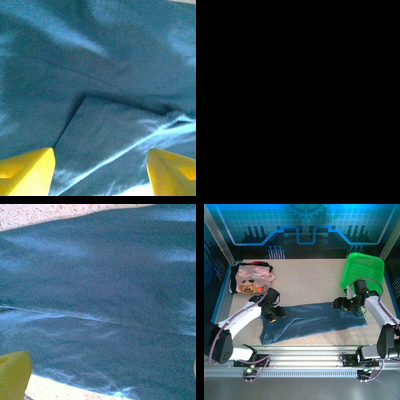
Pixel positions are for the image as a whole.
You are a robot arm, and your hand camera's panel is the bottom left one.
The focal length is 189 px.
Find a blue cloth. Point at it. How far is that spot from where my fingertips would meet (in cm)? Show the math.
Where the fingertips would meet: pixel (112, 360), depth: about 9.3 cm
Blue cloth: pixel (113, 283), depth: about 20.0 cm
Forward = object depth - fingertip depth = 20.0 - 9.3 = 10.7 cm
Right of the fingertips: about 0.3 cm
Down from the fingertips: about -4.1 cm
Straight-line distance = sqrt(forward^2 + right^2 + down^2) = sqrt(10.7^2 + 0.3^2 + (-4.1)^2) = 11.5 cm
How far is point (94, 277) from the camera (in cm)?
21.0
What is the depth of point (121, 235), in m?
0.188
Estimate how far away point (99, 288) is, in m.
0.210
